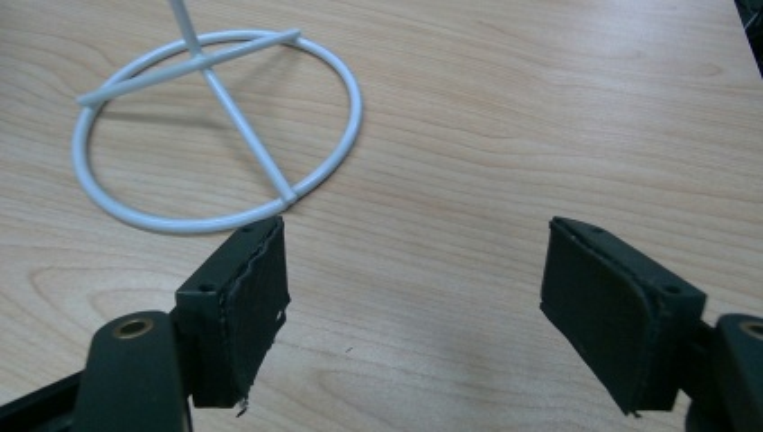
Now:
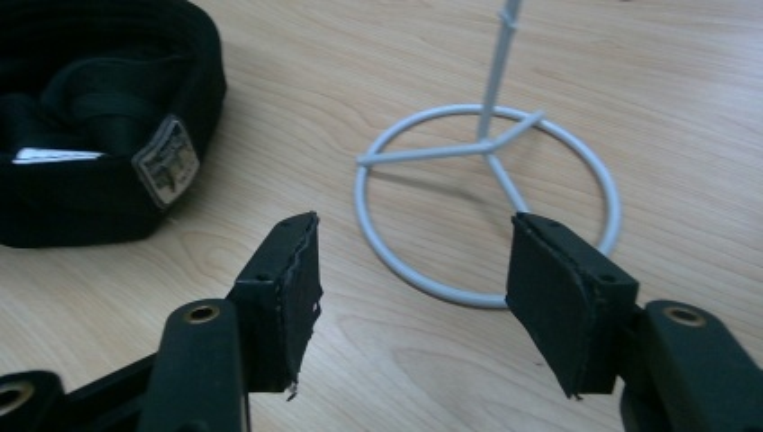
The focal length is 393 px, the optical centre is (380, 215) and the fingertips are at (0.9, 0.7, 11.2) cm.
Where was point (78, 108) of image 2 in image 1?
out of view
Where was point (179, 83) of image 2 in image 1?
out of view
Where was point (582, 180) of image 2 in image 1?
[333, 94]
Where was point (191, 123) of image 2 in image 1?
out of view
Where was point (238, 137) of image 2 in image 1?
out of view
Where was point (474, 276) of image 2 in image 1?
[200, 203]
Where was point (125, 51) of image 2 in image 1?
out of view
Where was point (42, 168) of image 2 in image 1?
out of view
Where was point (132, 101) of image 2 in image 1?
out of view
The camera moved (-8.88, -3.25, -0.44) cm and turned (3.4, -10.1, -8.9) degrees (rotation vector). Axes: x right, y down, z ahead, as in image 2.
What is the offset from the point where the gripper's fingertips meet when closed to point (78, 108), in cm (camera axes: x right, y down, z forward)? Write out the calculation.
Same point in image 1: out of view, so can't triangulate
Depth ≈ 21.0 cm
Right of the camera ≈ -16.4 cm
Down from the camera ≈ -5.8 cm
Offset = (right, down, depth) - fingertips = (-16.4, -5.8, 21.0) - (0.9, 0.7, 11.2) = (-17.3, -6.5, 9.8) cm
Is that point where the fingertips would close? no
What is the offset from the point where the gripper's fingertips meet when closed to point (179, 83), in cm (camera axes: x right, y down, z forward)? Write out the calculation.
Same point in image 1: out of view, so can't triangulate
Depth ≈ 23.3 cm
Right of the camera ≈ -12.1 cm
Down from the camera ≈ -7.9 cm
Offset = (right, down, depth) - fingertips = (-12.1, -7.9, 23.3) - (0.9, 0.7, 11.2) = (-13.0, -8.6, 12.1) cm
Is that point where the fingertips would close? no
